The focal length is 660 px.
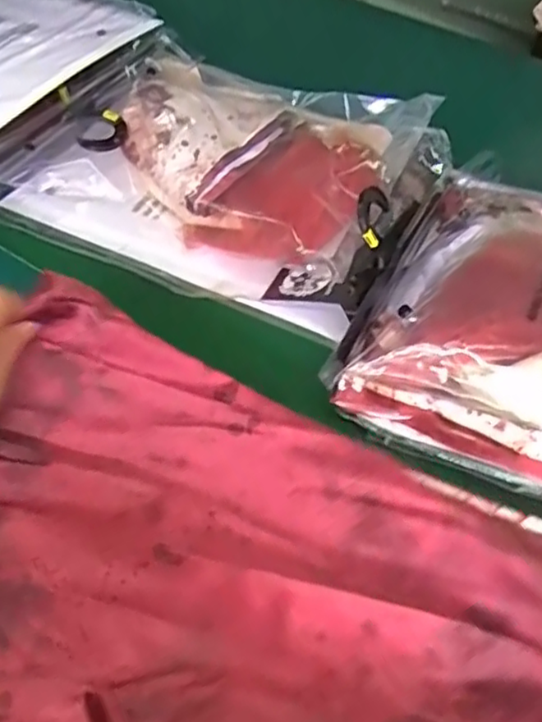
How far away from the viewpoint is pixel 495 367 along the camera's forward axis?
468 mm

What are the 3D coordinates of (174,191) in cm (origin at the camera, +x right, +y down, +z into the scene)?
(-9.2, -16.2, 62.7)

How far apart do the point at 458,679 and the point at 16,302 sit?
371mm

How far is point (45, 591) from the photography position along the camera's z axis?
41.8cm

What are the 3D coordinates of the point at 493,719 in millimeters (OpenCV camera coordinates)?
(121, 195, 362)

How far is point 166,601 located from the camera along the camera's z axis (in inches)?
16.20

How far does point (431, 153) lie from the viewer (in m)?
0.71

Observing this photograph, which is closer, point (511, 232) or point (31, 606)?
point (31, 606)

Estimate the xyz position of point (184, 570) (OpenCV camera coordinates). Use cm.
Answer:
(-5.5, 13.2, 41.3)

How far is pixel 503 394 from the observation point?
18.34 inches

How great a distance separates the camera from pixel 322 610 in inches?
15.94

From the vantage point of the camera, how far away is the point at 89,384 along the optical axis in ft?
1.58

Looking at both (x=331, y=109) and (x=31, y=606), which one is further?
(x=331, y=109)

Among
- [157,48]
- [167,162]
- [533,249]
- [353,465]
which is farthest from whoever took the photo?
[157,48]

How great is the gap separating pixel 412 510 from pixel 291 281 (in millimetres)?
245

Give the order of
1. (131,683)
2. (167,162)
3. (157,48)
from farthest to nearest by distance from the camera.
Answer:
(157,48)
(167,162)
(131,683)

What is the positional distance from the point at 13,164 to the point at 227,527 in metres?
0.44

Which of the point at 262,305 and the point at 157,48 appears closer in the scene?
the point at 262,305

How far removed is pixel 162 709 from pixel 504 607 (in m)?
0.22

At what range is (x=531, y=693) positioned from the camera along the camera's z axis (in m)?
0.37

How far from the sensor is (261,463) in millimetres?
465

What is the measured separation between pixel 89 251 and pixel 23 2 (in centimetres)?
43.0

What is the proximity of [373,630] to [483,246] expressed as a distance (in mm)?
326
